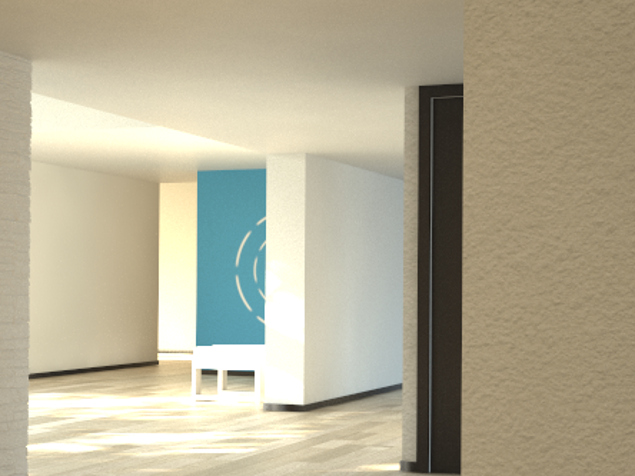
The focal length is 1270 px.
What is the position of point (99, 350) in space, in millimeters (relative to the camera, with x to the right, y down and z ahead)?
(-2412, 1250, 13965)

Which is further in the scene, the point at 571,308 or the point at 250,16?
the point at 250,16

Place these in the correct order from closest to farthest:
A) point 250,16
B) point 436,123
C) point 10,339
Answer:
point 250,16
point 10,339
point 436,123

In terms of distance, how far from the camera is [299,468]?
6497 millimetres

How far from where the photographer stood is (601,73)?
4.20ft

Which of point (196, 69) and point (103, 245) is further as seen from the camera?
point (103, 245)

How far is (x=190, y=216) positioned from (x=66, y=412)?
28.9 ft

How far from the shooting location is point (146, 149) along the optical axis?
1164cm

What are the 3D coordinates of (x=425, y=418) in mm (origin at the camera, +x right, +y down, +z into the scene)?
(541, 904, 6343)

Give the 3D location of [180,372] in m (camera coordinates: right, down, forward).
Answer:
(-1.51, 1.48, 13.94)

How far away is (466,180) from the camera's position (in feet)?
4.35

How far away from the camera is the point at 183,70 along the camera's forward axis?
6024 millimetres

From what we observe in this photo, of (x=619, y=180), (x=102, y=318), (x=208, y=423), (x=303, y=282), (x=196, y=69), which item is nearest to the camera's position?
(x=619, y=180)

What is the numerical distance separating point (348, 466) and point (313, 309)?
3.21 m

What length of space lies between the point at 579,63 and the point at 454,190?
512 centimetres

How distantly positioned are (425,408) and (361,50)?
1.89 meters

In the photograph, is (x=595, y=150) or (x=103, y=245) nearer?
(x=595, y=150)

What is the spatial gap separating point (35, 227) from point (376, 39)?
8210 mm

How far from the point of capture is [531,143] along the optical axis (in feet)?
4.27

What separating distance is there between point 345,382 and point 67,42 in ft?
18.3

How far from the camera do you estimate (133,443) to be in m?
7.46

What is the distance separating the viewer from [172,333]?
1802cm

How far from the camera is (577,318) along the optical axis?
1279mm
